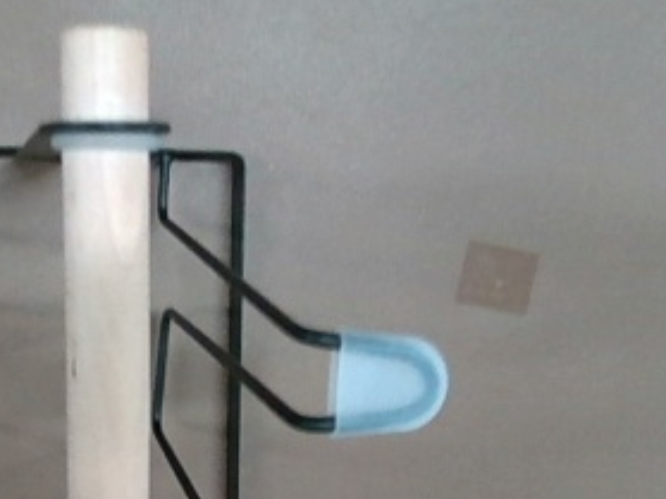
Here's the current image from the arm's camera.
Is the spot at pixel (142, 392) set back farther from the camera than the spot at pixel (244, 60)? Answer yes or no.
no
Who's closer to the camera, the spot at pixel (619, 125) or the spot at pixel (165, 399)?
the spot at pixel (165, 399)
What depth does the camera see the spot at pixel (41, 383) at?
30.4 cm
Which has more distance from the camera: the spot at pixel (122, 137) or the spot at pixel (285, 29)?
the spot at pixel (285, 29)
